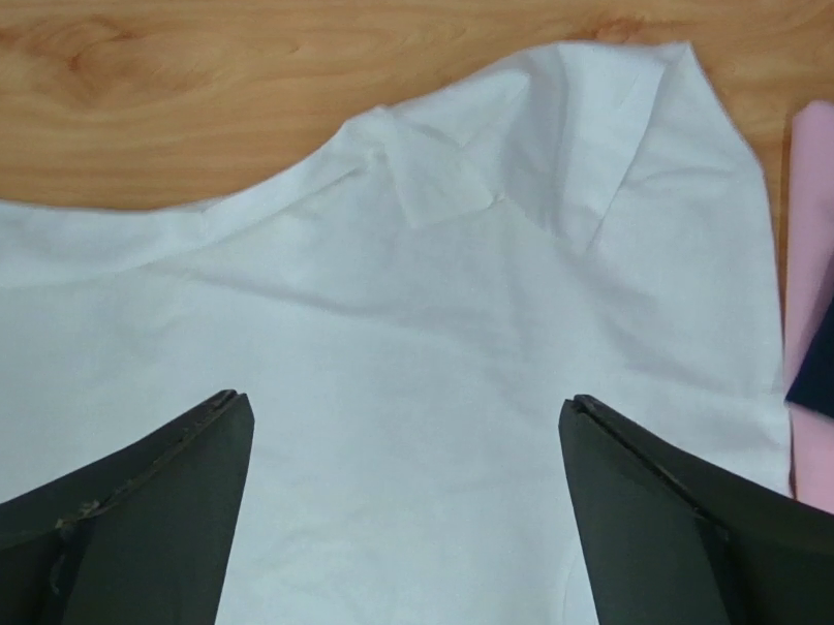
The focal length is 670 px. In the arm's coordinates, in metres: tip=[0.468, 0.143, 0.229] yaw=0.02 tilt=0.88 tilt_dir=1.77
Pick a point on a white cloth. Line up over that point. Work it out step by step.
White cloth: pixel (506, 258)
Going straight down, the gripper lands at: (491, 351)
Gap right in the picture ≈ 0.009 m
Gap up in the picture ≈ 0.049 m
Picture right, in the arm's axes = (cos(yaw), sin(yaw)) = (cos(0.02), sin(0.02)) = (1.000, 0.020)
Picture up, in the arm's axes = (-sin(yaw), cos(yaw)) = (-0.020, 1.000)
Move = gap right * picture right + gap up * picture up = 0.009 * (1.000, 0.020) + 0.049 * (-0.020, 1.000) = (0.008, 0.049) m
Goal = tip + move = (0.468, 0.143) + (0.008, 0.049) = (0.476, 0.192) m
Length of the move = sqrt(0.008^2 + 0.049^2) = 0.050 m
Lined up already (within 0.02 m)? 0.050 >= 0.02, so no
